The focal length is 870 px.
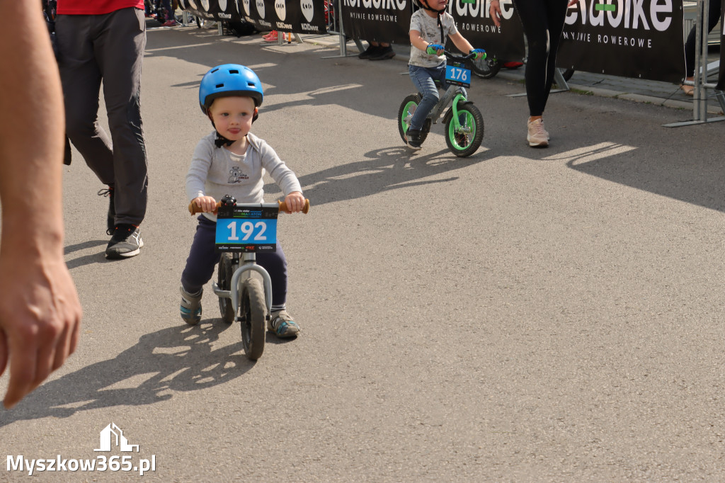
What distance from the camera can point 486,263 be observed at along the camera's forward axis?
5.14 m

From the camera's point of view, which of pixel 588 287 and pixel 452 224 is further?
pixel 452 224

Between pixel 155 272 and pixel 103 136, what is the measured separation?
1031 mm

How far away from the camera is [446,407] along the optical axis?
139 inches

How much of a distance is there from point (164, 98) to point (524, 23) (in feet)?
19.9

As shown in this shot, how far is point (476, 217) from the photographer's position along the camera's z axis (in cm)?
602

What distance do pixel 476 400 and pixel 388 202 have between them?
3.07m

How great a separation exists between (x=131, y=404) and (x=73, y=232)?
2.86 meters

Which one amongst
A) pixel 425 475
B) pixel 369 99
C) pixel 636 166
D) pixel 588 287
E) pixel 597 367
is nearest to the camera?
pixel 425 475

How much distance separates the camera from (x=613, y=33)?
9.33 meters

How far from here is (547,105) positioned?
9.77 m

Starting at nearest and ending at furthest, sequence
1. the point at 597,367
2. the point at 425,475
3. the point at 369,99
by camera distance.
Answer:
the point at 425,475 → the point at 597,367 → the point at 369,99

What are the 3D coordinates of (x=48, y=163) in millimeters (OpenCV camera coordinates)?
(-416, -103, 1148)

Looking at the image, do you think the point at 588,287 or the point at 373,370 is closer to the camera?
the point at 373,370

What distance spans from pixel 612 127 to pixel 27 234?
798cm

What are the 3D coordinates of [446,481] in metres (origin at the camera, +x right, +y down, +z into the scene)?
(0.29, 0.83, 3.01)

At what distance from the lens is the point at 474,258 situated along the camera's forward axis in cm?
523

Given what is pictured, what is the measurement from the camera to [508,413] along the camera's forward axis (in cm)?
345

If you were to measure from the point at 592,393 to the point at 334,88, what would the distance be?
884 cm

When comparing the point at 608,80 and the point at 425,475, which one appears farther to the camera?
the point at 608,80

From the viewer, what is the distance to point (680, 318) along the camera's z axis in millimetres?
4223

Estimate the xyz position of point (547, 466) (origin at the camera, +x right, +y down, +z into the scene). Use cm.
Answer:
(65, 79, 306)

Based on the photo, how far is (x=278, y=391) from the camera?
3736mm
